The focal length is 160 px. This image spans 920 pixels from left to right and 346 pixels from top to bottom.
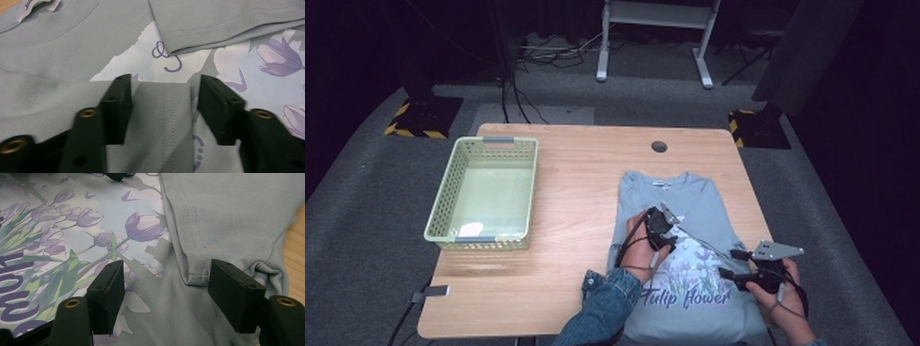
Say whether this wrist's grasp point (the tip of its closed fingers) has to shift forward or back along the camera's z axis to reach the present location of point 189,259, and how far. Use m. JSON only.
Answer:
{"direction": "back", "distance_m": 0.020}

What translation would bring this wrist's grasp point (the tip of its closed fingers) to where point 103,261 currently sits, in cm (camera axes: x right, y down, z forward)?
(-4.5, -0.5, 0.5)

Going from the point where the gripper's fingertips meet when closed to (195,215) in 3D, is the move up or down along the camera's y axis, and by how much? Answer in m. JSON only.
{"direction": "up", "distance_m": 0.039}

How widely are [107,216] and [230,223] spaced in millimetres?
102

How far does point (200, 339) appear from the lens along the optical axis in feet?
0.29

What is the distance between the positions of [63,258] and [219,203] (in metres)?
0.13

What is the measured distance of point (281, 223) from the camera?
0.359 ft

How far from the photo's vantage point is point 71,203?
0.508 feet

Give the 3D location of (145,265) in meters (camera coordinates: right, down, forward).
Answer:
(-0.005, 0.005, 0.115)

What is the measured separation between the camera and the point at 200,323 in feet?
0.30

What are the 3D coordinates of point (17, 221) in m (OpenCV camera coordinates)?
(-0.123, -0.034, 0.142)

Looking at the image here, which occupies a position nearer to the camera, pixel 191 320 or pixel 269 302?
pixel 269 302

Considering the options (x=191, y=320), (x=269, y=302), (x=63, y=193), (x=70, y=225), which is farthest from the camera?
(x=63, y=193)

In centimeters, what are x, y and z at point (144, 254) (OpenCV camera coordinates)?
(-0.6, -0.3, 12.0)

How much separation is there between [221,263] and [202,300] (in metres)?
0.02

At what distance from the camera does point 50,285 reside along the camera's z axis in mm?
109

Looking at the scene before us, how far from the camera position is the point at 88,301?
0.06m

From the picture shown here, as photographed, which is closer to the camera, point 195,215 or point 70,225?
point 195,215

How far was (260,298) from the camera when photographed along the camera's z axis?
0.06 m

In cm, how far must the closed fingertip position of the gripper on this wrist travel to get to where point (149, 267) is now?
1.1

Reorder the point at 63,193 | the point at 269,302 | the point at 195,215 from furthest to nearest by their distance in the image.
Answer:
the point at 63,193 > the point at 195,215 > the point at 269,302

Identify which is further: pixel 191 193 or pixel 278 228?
pixel 191 193

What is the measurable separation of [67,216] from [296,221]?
19.5 cm

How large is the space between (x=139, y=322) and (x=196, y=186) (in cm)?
13.3

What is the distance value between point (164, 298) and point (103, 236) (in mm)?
73

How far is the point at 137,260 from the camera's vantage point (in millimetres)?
117

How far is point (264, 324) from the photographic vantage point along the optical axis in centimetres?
6.1
